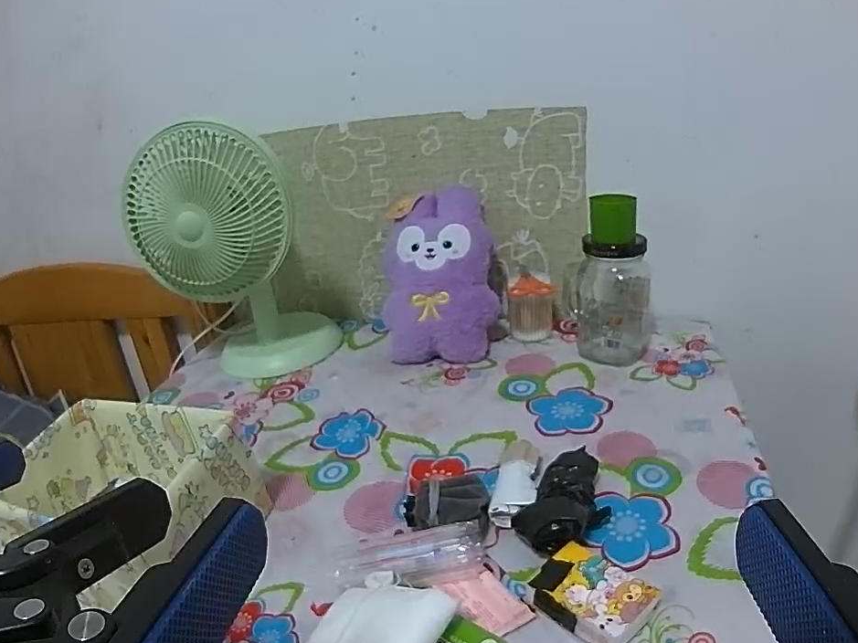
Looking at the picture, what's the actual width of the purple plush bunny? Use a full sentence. The true width of the purple plush bunny is 12.3 cm.
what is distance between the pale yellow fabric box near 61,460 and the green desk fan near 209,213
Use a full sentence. The Euclidean distance from the pale yellow fabric box near 61,460 to the green desk fan near 209,213 measures 29.4 cm.
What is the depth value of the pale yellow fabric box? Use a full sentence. The pale yellow fabric box lies at roughly 37.7 cm from the camera.
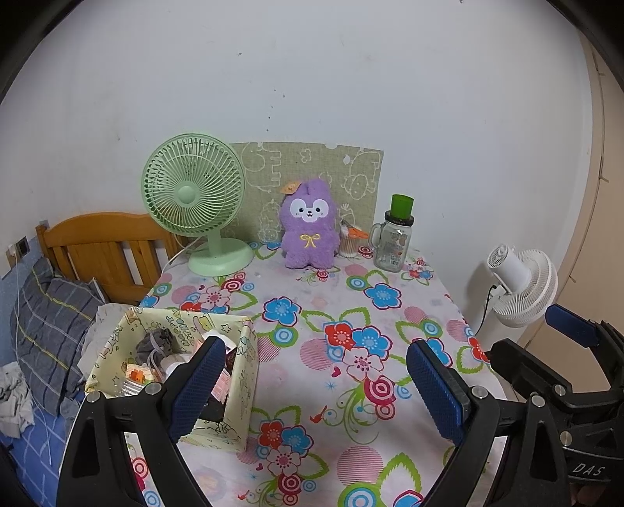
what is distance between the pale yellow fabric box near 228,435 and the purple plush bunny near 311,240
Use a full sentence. The Euclidean distance from the pale yellow fabric box near 228,435 to the purple plush bunny near 311,240 measures 43.7 cm.
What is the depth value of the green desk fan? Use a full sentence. The green desk fan lies at roughly 36.2 cm from the camera.
